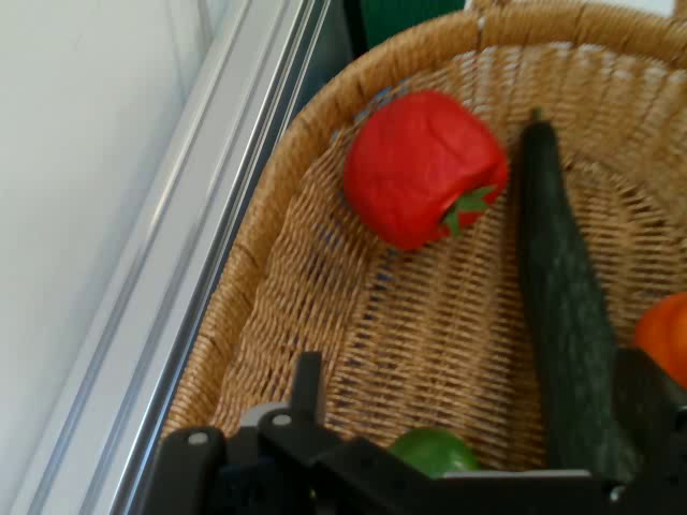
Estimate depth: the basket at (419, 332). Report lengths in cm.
About 33.0 centimetres
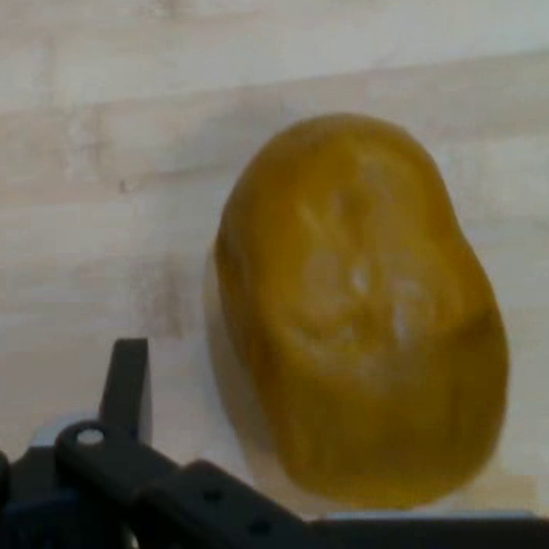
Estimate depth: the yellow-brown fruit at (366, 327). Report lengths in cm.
About 20.0 centimetres
